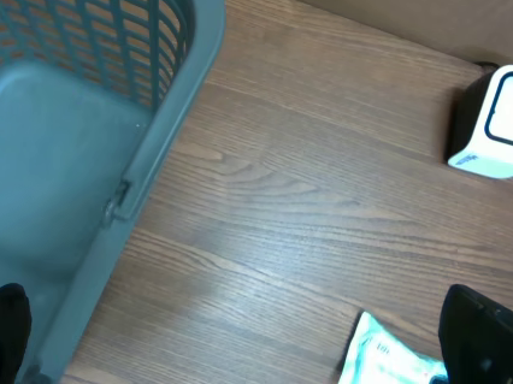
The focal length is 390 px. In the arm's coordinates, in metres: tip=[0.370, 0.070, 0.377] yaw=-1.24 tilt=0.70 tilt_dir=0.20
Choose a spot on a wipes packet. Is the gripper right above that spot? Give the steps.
Wipes packet: at (383, 364)
Spot straight below the gripper: (190, 273)
Error right in the image ≈ 0.229 m
Error up in the image ≈ -0.102 m
Image right, in the arm's axes = (cos(yaw), sin(yaw)) = (cos(-1.24), sin(-1.24)) = (0.325, -0.946)
Image up, in the arm's axes = (-sin(yaw), cos(yaw)) = (0.946, 0.325)
Move = error right * image right + error up * image up = 0.229 * (0.325, -0.946) + (-0.102) * (0.946, 0.325) = (-0.022, -0.250) m
Goal = tip + move = (0.370, 0.070) + (-0.022, -0.250) = (0.348, -0.180) m
Distance to move = sqrt((-0.022)^2 + (-0.250)^2) = 0.251 m
Lined up (within 0.02 m)? 0.251 >= 0.02, so no
